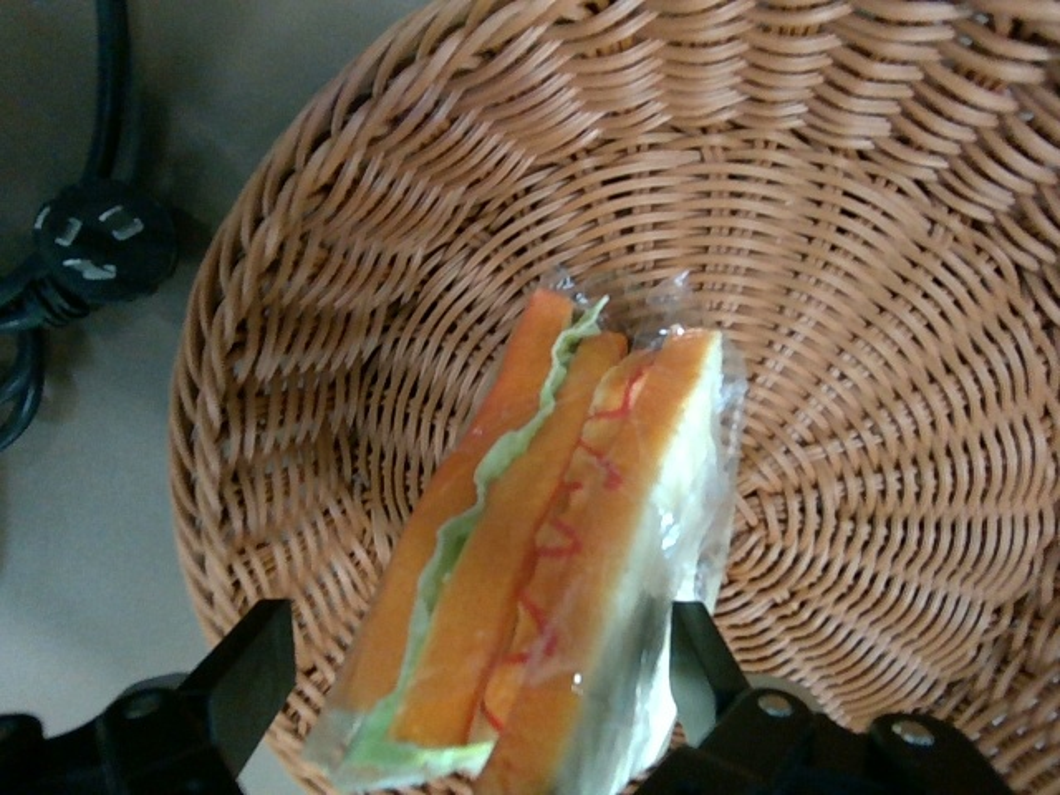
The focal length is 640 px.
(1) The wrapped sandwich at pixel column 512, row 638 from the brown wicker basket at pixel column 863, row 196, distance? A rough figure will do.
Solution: 15 centimetres
